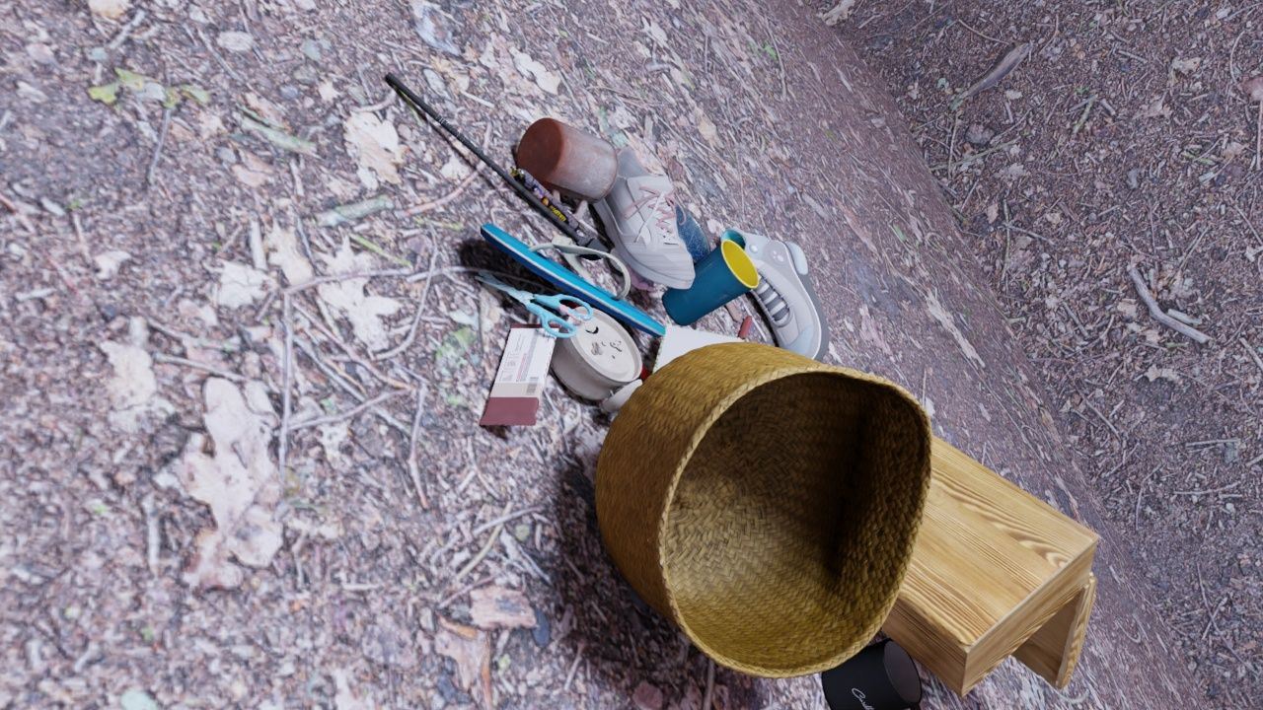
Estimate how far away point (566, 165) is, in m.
1.13
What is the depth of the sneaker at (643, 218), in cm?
120.8
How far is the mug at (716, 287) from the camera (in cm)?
125.9
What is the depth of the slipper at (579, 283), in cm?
105.8
